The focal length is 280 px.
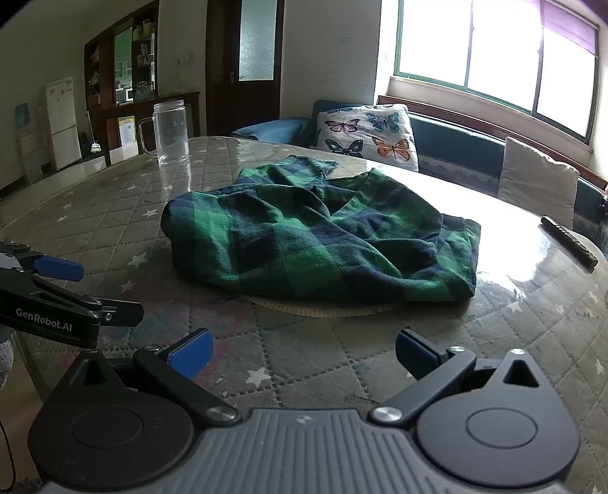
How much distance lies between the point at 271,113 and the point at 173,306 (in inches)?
97.74

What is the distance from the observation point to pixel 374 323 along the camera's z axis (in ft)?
0.849

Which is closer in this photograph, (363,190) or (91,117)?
(363,190)

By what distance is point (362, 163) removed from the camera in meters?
0.597

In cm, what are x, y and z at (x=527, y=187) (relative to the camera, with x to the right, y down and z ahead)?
(138.2, -46.9, 130.1)

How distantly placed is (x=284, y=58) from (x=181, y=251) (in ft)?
7.399

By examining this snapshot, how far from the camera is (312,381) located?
21.3 cm

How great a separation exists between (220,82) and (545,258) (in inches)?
116.52

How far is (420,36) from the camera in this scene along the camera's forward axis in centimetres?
180.2

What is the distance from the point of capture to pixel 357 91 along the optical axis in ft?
5.869

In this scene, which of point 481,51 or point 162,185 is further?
point 481,51

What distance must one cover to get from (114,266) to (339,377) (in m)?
0.288

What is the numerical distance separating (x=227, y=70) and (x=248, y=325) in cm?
296.3

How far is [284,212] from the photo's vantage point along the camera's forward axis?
36.8 centimetres

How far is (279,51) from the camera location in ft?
5.972

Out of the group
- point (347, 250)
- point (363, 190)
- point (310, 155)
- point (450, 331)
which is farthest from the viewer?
point (310, 155)

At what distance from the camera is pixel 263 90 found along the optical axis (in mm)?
2269

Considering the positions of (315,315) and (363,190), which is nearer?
(315,315)

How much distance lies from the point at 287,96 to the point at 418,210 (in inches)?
82.45

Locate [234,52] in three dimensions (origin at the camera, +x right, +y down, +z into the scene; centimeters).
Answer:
(-69.6, -210.7, 219.0)

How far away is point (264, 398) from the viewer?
0.656 feet

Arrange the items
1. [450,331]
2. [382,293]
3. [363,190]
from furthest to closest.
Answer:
[363,190]
[382,293]
[450,331]

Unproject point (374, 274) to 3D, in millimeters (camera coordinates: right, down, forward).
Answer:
(67, 10, 263)
